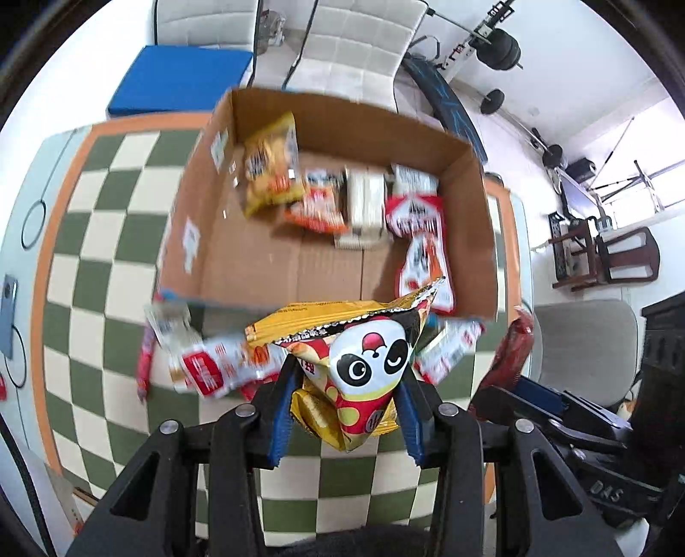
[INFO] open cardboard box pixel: column 265, row 266
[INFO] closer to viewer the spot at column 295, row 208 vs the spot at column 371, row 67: The spot at column 295, row 208.
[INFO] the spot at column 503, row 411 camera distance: 5.8 in.
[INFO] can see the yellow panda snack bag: Yes.
